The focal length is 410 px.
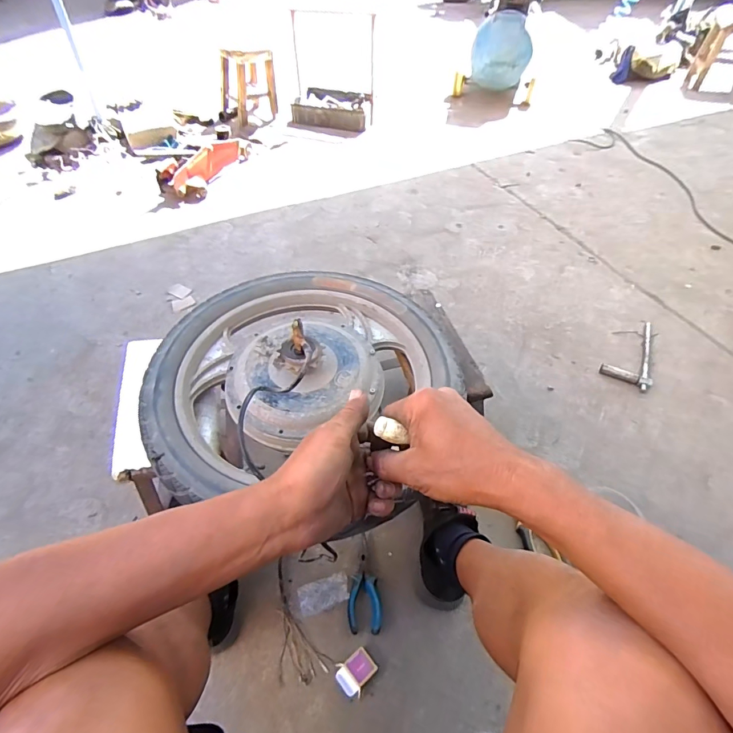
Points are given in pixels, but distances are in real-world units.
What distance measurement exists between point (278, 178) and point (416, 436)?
60.76 inches

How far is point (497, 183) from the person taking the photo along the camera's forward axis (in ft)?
4.890

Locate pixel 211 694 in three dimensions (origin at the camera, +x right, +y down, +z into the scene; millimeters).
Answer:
(-228, 481, 569)

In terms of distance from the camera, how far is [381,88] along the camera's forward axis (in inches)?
69.00

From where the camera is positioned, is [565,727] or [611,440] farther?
[611,440]

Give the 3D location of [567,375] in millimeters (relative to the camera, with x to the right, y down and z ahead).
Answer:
(470, 24, 997)

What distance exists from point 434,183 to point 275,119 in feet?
2.706

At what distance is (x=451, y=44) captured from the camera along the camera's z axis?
2.265 metres

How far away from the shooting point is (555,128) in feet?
5.779

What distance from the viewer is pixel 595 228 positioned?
4.412 feet

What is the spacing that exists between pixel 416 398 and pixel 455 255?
1.035 m

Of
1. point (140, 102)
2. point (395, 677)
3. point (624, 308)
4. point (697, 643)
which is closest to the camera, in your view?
point (697, 643)

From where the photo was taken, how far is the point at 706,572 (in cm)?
24.2

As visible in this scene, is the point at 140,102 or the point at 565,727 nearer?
the point at 565,727

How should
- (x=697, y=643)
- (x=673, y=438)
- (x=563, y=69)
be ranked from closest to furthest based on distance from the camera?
1. (x=697, y=643)
2. (x=673, y=438)
3. (x=563, y=69)

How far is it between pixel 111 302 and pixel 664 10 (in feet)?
8.776

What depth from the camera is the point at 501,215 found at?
4.528 ft

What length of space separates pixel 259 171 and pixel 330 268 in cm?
64.9

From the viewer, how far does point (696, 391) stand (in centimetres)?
96.7

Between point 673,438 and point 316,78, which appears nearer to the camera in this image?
point 673,438

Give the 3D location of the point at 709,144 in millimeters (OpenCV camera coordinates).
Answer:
(1264, -815, 1639)

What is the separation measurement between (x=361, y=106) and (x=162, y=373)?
1.666 meters

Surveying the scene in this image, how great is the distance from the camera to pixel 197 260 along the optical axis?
1208 mm
